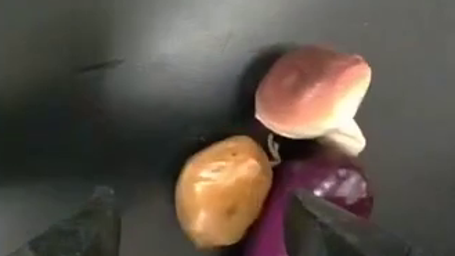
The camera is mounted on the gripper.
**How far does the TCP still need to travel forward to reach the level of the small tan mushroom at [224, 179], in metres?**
Moving straight along its axis, the tool tip reaches the level of the small tan mushroom at [224, 179] after 0.009 metres.

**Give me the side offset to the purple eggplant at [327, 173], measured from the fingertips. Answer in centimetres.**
Taken left-right from the claw, the purple eggplant at [327, 173] is located 3.3 centimetres to the right.

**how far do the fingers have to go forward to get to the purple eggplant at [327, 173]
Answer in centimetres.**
The approach depth from the fingertips to the purple eggplant at [327, 173] is about 1.0 centimetres.

